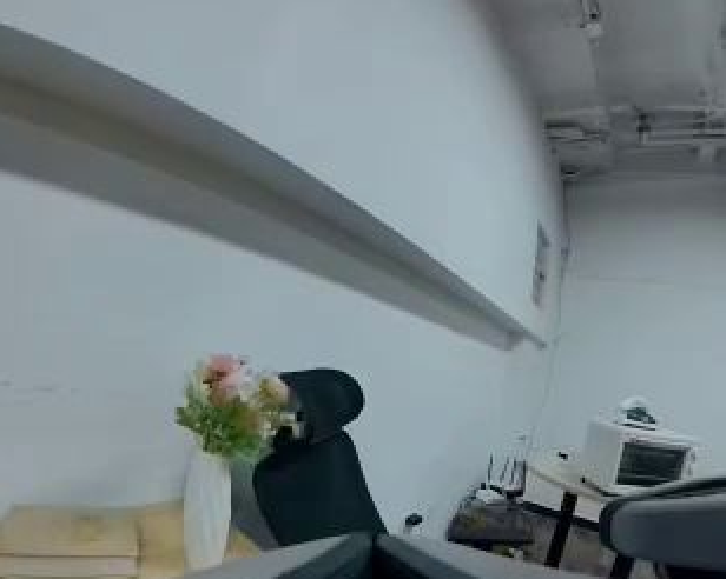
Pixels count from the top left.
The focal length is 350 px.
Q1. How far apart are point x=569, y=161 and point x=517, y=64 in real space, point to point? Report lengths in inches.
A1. 52.9 in

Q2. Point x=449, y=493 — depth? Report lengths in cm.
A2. 173.5 cm

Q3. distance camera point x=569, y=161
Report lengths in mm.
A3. 3046 mm

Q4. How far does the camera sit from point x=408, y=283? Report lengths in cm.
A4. 138.2 cm

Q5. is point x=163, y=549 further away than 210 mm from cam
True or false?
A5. True

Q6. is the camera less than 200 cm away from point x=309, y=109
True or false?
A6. True

